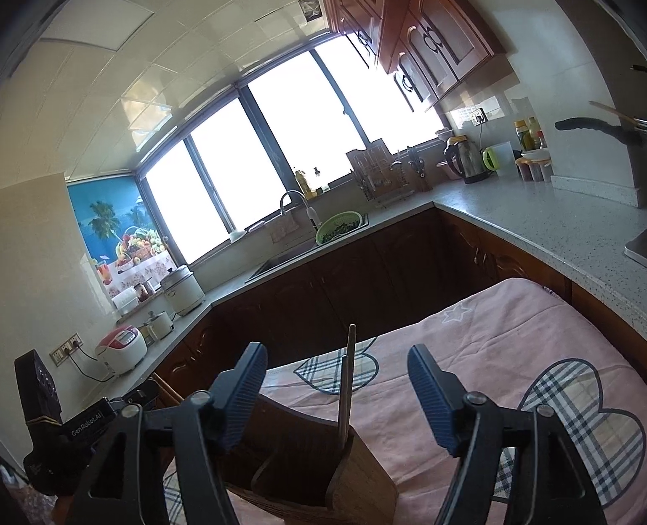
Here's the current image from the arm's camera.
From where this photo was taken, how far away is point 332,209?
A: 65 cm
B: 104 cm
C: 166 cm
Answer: C
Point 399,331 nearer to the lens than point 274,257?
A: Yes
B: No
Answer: A
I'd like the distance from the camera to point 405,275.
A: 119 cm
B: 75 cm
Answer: A
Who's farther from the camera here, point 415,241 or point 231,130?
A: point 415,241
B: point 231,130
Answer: B
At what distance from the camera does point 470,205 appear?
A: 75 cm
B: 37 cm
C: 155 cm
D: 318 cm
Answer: A
